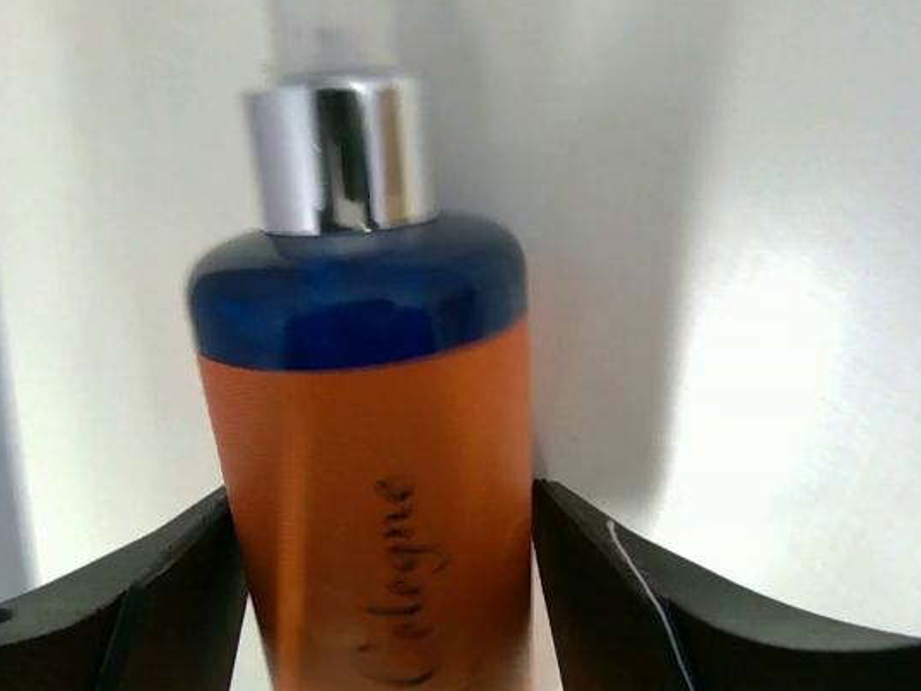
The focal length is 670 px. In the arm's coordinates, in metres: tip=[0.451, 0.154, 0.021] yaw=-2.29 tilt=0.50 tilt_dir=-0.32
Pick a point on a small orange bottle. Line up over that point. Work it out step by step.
Small orange bottle: at (370, 575)
Spot straight below the gripper: (398, 496)
Offset right in the picture ≈ 0.006 m, after correcting for the viewing angle (in raw pixels, the point is left of the landing spot)
Offset up in the picture ≈ 0.013 m, after correcting for the viewing angle (in raw pixels, the point is below the landing spot)
Picture right, in the arm's axes = (cos(yaw), sin(yaw)) = (cos(-2.29), sin(-2.29)) = (-0.659, -0.752)
Picture up, in the arm's axes = (-sin(yaw), cos(yaw)) = (0.752, -0.659)
Move = offset right × picture right + offset up × picture up = 0.006 × (-0.659, -0.752) + 0.013 × (0.752, -0.659) = (0.006, -0.013) m
Goal = tip + move = (0.451, 0.154) + (0.006, -0.013) = (0.457, 0.141) m
Length of the move = √(0.006² + (-0.013)²) = 0.014 m
Lined up already (within 0.02 m)? 0.014 < 0.02, so yes
